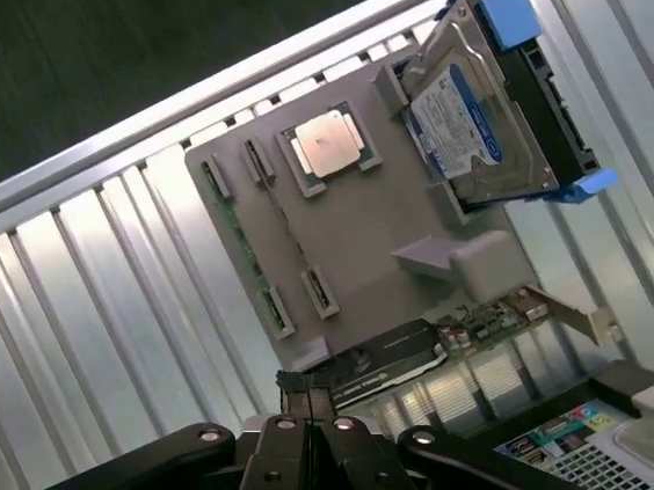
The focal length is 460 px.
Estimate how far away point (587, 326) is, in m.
0.239
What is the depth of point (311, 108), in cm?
35.8
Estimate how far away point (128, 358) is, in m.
0.362
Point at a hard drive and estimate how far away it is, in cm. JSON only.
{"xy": [489, 125], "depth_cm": 23.6}
